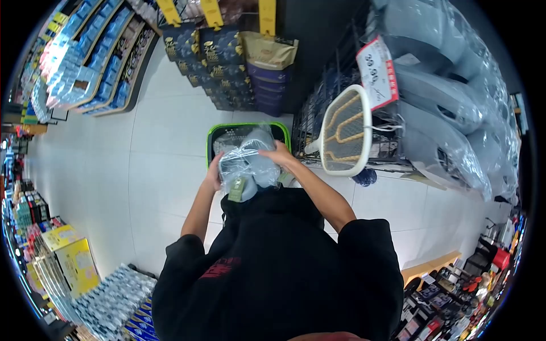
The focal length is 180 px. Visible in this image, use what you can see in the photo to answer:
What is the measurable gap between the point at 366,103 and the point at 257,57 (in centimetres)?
47.9

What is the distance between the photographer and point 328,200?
1.436 feet

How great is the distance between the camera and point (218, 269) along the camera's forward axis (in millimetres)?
237

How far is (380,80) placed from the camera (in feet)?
0.75

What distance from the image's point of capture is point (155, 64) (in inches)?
56.72

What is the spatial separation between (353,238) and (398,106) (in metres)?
0.27

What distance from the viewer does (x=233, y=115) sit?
1.51 m

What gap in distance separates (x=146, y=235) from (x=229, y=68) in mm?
2015

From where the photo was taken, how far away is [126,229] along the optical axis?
1.68 meters

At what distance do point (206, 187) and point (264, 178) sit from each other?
201 mm

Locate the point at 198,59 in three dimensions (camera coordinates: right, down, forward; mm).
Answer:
(-262, -446, 531)

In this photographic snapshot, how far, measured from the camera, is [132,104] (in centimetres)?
149.7

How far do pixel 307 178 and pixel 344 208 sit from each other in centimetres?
13.4

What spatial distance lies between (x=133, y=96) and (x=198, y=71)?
5.070ft

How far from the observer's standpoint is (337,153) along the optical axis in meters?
0.61

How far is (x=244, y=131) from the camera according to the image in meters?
0.70

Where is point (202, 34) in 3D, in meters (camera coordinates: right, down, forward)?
(-0.225, -0.500, 0.440)

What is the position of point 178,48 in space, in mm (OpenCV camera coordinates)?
(-327, -474, 462)
